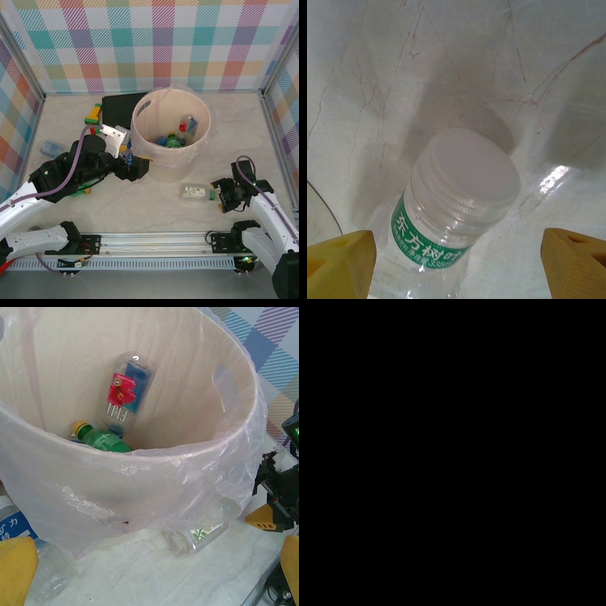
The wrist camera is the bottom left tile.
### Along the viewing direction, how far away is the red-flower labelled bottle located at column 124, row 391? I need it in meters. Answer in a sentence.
I'd estimate 0.354 meters.

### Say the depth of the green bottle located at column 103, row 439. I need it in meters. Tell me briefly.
Approximately 0.385 meters.

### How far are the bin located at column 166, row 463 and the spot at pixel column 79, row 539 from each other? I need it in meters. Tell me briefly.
roughly 0.090 meters

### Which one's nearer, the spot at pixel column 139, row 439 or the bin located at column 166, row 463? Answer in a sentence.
The bin located at column 166, row 463 is the nearer one.

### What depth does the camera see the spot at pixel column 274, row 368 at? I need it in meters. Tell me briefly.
0.667 meters.

